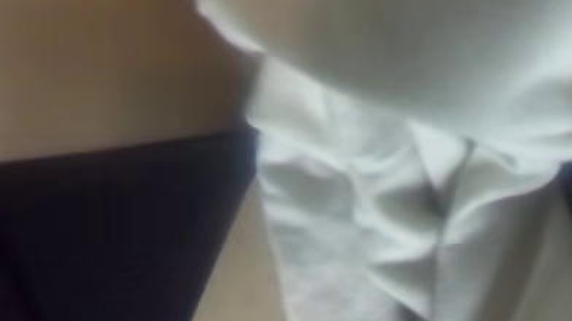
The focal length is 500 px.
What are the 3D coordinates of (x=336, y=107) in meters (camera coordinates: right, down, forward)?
(0.011, -0.012, 0.108)

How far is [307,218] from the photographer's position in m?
0.117

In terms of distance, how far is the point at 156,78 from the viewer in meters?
0.114

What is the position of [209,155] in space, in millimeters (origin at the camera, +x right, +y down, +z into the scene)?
(-14, -1, 94)

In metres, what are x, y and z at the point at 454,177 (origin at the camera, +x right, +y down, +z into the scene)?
(0.037, 0.005, 0.107)

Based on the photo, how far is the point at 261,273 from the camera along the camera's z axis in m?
0.118

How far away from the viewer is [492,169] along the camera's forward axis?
10.2cm

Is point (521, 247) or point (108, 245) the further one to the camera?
point (521, 247)

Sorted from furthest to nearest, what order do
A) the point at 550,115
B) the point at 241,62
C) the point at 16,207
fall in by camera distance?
1. the point at 241,62
2. the point at 550,115
3. the point at 16,207

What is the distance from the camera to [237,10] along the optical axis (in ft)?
0.336

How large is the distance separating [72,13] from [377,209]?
81 mm

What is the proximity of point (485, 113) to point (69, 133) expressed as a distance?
3.51 inches

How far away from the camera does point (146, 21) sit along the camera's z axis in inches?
4.39

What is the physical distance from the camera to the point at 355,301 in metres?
0.121

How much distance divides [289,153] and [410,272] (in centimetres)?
4.0

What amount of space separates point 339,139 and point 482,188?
3.3 cm

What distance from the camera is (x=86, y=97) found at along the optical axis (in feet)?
0.351

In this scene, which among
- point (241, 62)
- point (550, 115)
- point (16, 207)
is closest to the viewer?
point (16, 207)

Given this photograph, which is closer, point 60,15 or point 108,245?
point 108,245

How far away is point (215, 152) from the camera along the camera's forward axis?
0.097m

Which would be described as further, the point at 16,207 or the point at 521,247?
the point at 521,247
